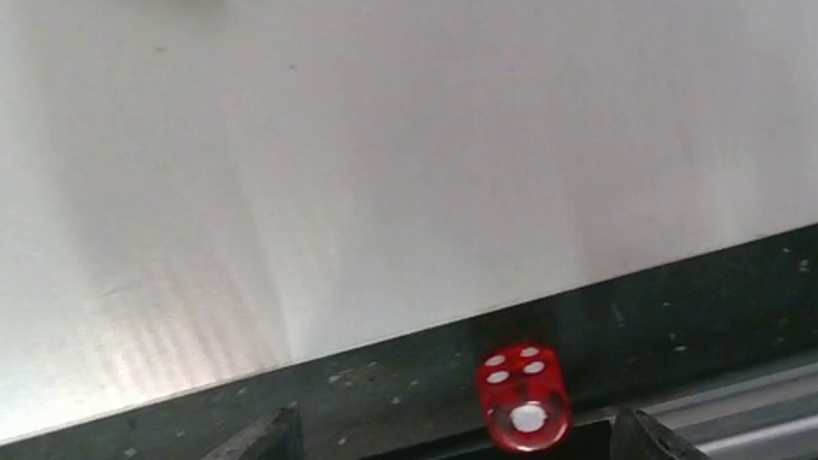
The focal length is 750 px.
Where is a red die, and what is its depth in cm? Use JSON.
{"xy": [517, 378], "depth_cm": 15.7}
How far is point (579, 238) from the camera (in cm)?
13.9
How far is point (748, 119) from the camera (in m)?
0.130
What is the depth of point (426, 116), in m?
0.128
